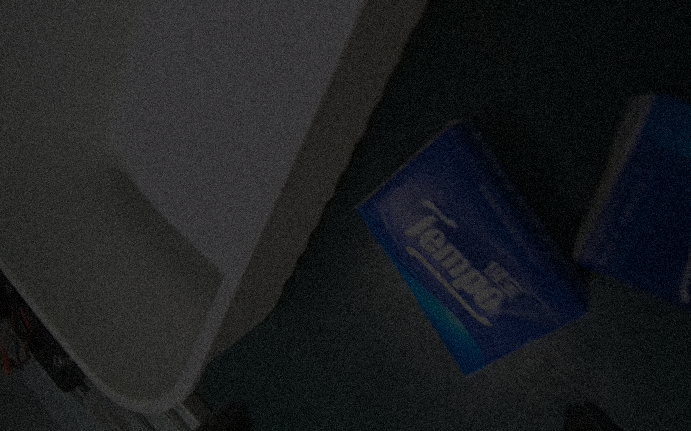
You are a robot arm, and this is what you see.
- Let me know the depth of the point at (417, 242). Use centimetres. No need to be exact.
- Close to 15 cm.
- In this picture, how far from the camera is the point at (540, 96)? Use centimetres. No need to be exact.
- The point at (540, 96) sits about 14 cm away.
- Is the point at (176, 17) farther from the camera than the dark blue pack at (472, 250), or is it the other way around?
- It would be the point at (176, 17).
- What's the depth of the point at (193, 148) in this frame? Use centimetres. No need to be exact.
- Its depth is about 24 cm.
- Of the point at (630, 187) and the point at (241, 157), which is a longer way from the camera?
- That's the point at (241, 157).
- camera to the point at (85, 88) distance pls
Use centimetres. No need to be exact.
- Depth: 24 cm.
